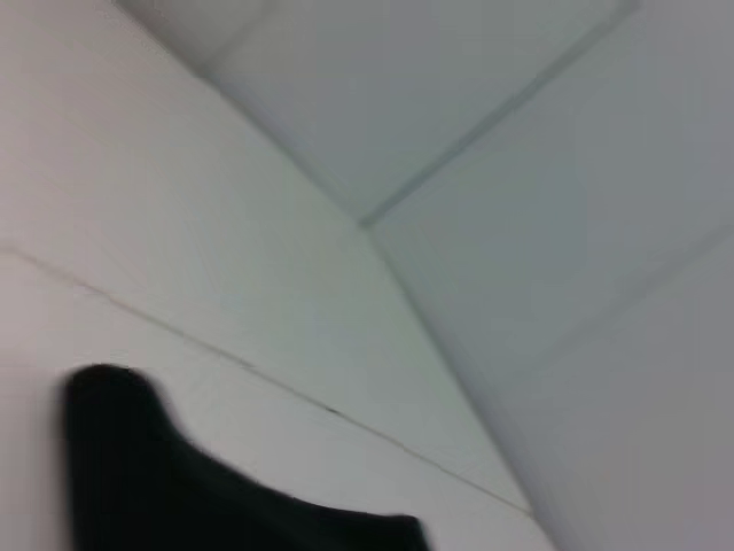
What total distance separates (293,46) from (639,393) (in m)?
0.625

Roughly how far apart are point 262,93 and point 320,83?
0.270 ft

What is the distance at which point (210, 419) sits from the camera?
1.227ft

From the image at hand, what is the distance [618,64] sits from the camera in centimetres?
101.9

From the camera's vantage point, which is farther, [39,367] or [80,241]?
[80,241]

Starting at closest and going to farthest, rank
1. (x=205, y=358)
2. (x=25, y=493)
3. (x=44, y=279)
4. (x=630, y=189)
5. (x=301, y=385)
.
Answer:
(x=25, y=493) → (x=44, y=279) → (x=205, y=358) → (x=301, y=385) → (x=630, y=189)

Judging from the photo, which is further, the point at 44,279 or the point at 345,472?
the point at 345,472

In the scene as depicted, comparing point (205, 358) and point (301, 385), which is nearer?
point (205, 358)

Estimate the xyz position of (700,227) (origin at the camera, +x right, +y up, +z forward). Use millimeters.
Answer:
(434, 66, 898)

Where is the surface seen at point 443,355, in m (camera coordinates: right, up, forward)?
(0.123, -0.111, 1.023)

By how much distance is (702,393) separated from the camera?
83.8 centimetres

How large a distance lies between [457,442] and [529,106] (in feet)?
1.835

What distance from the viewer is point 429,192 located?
1.118m

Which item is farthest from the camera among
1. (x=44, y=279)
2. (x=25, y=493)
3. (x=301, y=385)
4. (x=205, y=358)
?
(x=301, y=385)

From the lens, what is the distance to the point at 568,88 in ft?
3.443

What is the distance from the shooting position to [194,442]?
1.141 ft

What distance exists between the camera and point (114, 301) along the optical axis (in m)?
0.371

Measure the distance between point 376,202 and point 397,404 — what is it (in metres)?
0.527

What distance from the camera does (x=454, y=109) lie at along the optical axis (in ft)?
3.477

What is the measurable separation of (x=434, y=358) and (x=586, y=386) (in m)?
0.199

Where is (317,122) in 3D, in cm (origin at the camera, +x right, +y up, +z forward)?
(-6.1, 22.8, 101.3)

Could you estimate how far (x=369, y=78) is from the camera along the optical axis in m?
0.988

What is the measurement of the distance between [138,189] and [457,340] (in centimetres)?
62.4
